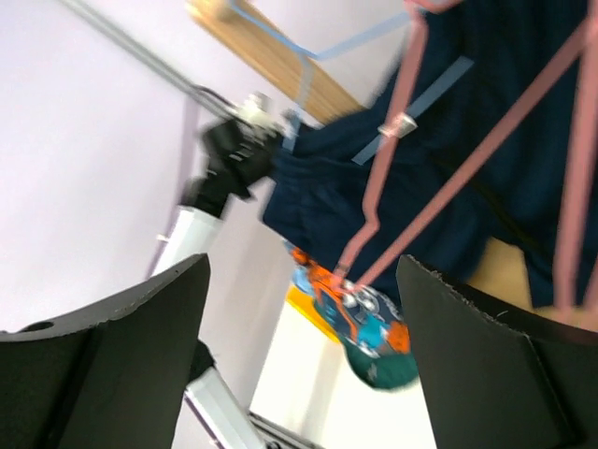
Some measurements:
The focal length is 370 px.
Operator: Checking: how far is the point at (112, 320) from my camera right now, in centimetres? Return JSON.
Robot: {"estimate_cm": 7.5}
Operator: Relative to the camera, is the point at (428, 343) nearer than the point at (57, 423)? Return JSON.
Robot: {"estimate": false}
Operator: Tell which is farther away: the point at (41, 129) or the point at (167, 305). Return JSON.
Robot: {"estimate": "point at (41, 129)"}
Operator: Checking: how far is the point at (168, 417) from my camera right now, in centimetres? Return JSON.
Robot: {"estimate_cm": 10.8}
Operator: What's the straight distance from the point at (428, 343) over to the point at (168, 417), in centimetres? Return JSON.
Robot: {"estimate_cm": 8.2}
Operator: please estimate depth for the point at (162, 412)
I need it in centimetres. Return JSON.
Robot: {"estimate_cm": 10.2}
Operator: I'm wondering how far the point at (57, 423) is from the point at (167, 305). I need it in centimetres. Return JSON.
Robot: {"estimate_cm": 4.3}
